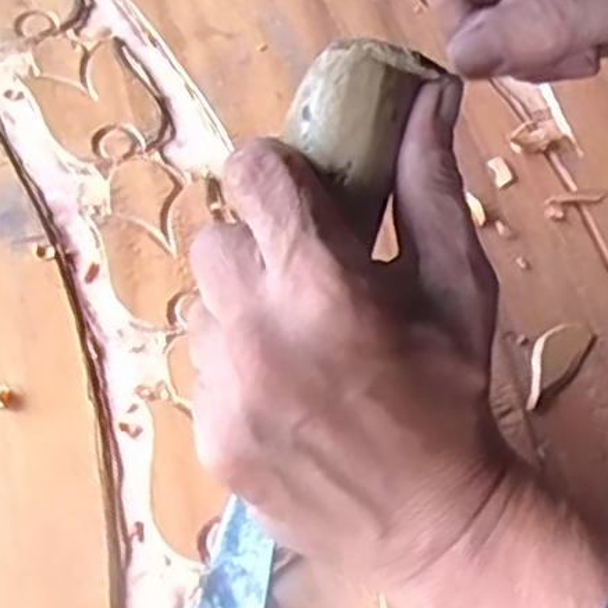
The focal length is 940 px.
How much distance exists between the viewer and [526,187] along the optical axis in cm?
41.1

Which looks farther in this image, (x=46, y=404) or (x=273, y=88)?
(x=273, y=88)

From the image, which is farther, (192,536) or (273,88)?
(273,88)

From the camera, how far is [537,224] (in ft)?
1.315

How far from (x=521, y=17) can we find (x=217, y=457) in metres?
0.173

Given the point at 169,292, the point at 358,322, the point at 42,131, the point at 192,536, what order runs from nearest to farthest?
the point at 358,322
the point at 192,536
the point at 169,292
the point at 42,131

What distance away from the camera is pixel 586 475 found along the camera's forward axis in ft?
1.145

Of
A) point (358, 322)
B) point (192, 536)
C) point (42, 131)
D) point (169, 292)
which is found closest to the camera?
point (358, 322)

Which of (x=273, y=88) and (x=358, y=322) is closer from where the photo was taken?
(x=358, y=322)

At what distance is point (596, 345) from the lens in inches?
14.70

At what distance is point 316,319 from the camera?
259mm

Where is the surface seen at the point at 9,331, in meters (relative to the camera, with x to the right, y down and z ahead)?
(-0.119, 0.011, 0.383)

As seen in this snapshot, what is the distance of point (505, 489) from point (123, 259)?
19.2cm

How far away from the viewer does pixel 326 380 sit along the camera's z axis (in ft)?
0.863

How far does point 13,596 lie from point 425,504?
151 mm

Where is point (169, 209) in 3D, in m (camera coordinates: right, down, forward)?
(-0.059, -0.042, 0.413)

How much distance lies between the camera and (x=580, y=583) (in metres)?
0.273

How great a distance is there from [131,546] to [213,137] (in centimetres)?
18.7

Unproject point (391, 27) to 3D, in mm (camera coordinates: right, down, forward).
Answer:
(44, -139, 464)

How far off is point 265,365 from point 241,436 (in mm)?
25

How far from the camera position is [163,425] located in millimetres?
365

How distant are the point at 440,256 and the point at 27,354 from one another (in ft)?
0.592

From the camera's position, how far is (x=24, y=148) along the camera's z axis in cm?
43.0
